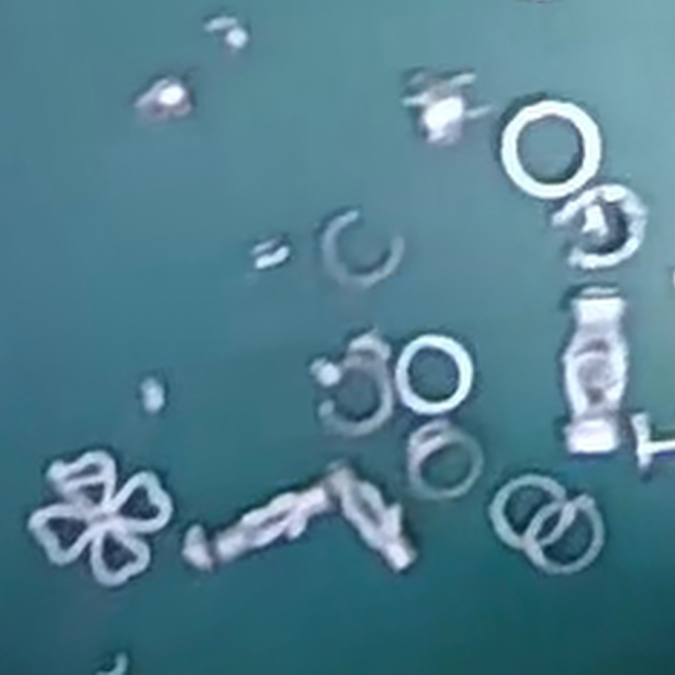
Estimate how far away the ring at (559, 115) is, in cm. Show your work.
Edges: (497, 149), (603, 149)
Actual span ≈ 2.9 cm
Span in pixels = 603 − 497 = 106 px
Focal length ≈ 1950 px
Distance = focal length × actual span ÷ span in pixels = 1950 × 2.9 ÷ 106 = 53.3 cm
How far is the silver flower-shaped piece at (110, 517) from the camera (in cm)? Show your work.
Edges: (46, 467), (171, 522)
Actual span ≈ 3.8 cm
Span in pixels = √((171 − 46)² + (522 − 467)²) = 137 px
Distance = focal length × actual span ÷ span in pixels = 1950 × 3.8 ÷ 137 = 54.1 cm
